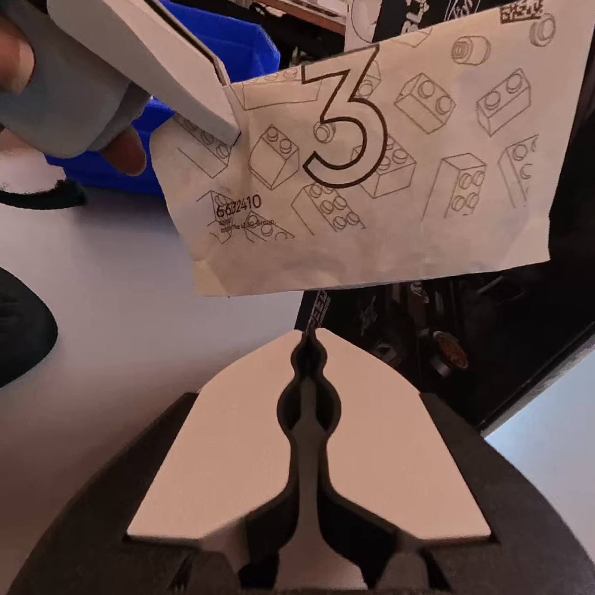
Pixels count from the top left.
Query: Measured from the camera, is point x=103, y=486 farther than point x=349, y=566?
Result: no
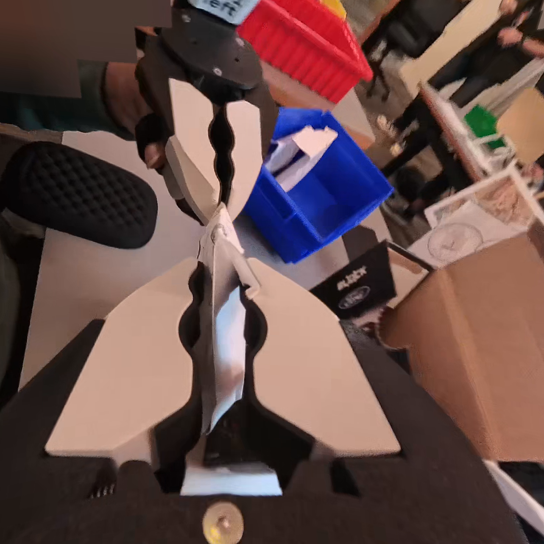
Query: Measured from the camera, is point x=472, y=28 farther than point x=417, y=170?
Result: yes
